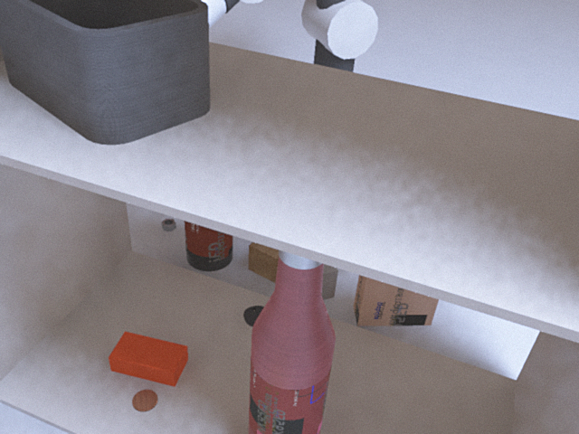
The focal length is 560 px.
The distance between the lens and the coin at (145,400) is 506 mm.
By my estimate, the block at (148,358) is 520 mm from the camera.
Looking through the camera, the spot at (286,323) is about 369 mm away.
distance from the coin at (145,400) to the bin at (110,64) is roughly 322 mm
The depth of the spot at (472,137) is 369 mm.
Comparing the bottle at (291,353) with the spot at (393,340), the nearer to the camera is the bottle at (291,353).
